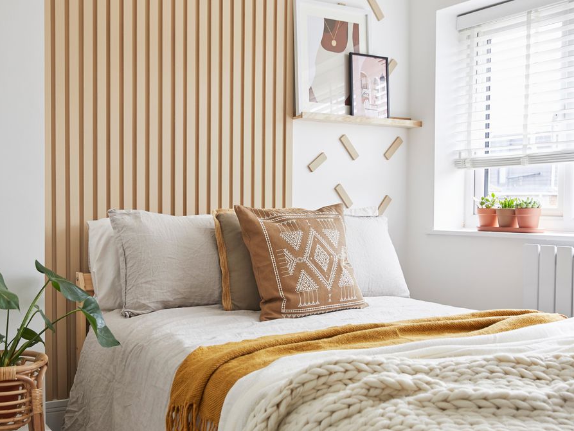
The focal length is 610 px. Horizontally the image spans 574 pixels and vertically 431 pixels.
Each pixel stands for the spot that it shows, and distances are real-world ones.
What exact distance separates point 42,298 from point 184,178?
0.89 meters

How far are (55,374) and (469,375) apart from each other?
1.84 meters

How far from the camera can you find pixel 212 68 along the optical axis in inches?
110

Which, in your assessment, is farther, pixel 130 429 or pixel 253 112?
pixel 253 112

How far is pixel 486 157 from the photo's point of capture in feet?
10.6

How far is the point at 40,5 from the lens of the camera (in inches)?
79.3

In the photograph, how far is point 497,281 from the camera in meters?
2.99

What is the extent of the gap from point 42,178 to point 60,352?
0.82 meters

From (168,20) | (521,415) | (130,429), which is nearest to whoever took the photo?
(521,415)

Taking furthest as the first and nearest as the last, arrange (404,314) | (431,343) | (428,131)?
(428,131)
(404,314)
(431,343)

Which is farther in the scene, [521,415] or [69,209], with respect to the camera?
[69,209]

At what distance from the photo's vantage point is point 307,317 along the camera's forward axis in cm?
213

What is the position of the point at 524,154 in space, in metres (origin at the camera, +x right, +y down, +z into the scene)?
(1.19, -0.31, 3.05)

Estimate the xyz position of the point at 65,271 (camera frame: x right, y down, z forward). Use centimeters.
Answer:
(-89, 23, 249)

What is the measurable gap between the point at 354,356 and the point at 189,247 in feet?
3.75

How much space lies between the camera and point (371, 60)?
127 inches

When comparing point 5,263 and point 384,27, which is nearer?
point 5,263

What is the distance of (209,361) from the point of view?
5.05ft

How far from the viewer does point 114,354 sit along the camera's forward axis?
2.04 meters

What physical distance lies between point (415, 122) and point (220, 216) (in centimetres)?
144

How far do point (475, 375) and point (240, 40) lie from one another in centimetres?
210

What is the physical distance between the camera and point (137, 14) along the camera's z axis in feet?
8.59

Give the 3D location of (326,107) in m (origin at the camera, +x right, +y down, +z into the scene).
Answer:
(0.20, -0.54, 3.10)
